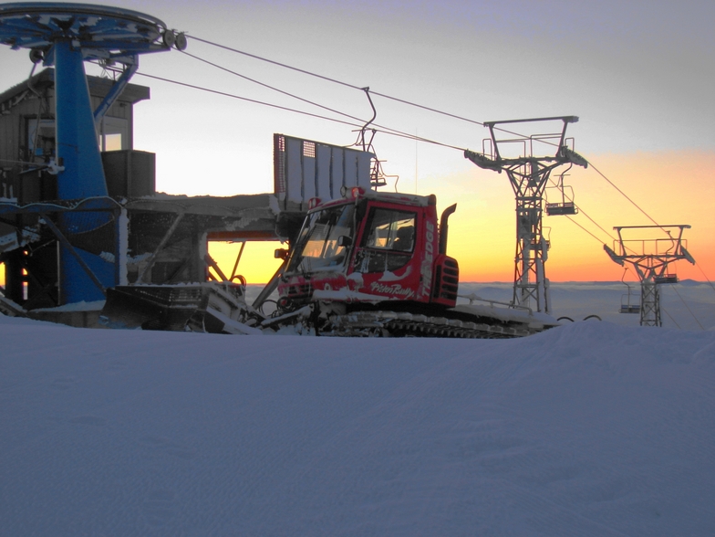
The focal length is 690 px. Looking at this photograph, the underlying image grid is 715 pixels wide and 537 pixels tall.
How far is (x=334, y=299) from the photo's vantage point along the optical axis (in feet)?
34.2

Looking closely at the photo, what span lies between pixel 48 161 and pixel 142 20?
3972 mm

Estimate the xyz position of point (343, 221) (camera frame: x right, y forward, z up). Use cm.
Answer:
(-22, 1098, 75)

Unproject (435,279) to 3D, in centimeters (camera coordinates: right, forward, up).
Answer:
(127, 1126, -17)

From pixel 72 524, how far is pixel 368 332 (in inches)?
302

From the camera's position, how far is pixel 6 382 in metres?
4.45

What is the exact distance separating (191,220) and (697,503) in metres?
15.6

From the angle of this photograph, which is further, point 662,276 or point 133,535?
point 662,276

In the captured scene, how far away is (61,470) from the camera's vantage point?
319cm

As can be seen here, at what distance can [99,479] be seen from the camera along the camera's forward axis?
3107 mm

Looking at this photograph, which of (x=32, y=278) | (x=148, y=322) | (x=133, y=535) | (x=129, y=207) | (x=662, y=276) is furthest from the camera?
(x=662, y=276)

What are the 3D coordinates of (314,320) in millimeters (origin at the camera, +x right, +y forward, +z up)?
(-656, 10492, -781)

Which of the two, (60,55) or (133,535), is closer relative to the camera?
(133,535)

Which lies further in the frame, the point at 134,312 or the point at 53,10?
the point at 53,10

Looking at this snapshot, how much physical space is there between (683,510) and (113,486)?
8.19 ft

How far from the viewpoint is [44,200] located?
1666 centimetres

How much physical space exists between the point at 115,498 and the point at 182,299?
319 inches

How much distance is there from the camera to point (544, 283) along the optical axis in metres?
28.8

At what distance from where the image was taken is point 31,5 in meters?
15.4

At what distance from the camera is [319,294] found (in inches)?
412

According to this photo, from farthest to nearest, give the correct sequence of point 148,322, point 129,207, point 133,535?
point 129,207, point 148,322, point 133,535

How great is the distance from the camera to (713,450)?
12.2 ft

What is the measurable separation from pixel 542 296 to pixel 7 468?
27.1 meters
